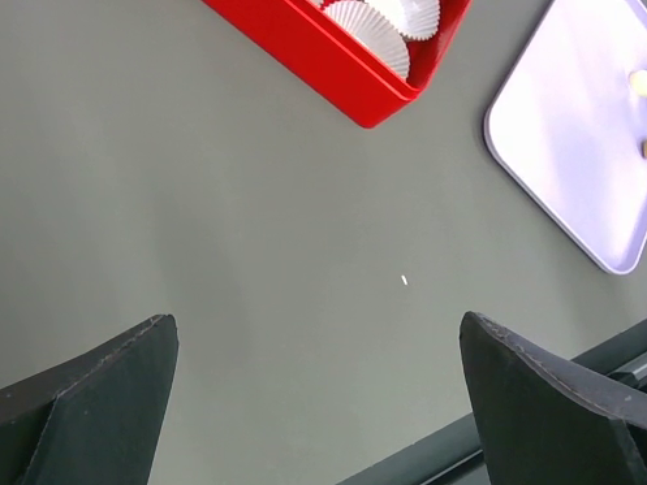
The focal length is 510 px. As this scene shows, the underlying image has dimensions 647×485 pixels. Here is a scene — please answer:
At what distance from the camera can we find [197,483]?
0.992ft

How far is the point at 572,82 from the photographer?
521mm

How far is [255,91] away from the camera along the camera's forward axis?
0.363 m

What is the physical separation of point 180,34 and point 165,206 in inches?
4.72

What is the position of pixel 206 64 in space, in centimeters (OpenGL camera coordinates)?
(-8.0, 12.2, -35.0)

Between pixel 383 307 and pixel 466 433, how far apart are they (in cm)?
12.8

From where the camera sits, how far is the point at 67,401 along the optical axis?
0.084 meters

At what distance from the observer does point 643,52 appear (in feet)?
1.926

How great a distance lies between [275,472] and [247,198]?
18.3cm

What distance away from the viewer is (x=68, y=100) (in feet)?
1.005

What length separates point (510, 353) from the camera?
10.9 centimetres

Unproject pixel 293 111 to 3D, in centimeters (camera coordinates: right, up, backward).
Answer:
(-2.2, 9.6, -37.4)

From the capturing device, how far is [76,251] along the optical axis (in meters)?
0.294

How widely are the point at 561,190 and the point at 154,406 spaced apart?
45.9 cm

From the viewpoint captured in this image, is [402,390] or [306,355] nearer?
[306,355]

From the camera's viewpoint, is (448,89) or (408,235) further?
(448,89)

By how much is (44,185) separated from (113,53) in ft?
0.316

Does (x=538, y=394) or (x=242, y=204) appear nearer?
(x=538, y=394)

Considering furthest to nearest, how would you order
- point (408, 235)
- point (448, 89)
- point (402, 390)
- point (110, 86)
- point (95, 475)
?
point (448, 89)
point (408, 235)
point (402, 390)
point (110, 86)
point (95, 475)

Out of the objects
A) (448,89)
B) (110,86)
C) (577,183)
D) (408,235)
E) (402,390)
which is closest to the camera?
(110,86)

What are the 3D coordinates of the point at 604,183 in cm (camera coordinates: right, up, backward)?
(28.4, 5.9, -51.8)

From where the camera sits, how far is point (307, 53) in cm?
35.3

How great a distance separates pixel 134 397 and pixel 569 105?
0.521 metres
